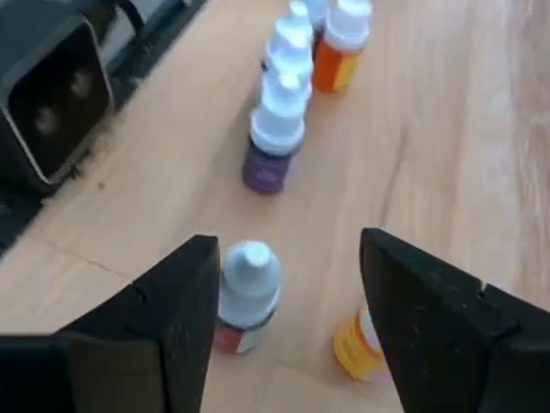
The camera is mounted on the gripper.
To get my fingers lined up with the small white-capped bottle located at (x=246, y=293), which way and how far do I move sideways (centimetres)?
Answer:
1.1 centimetres left.
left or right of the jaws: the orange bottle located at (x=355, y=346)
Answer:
Right.
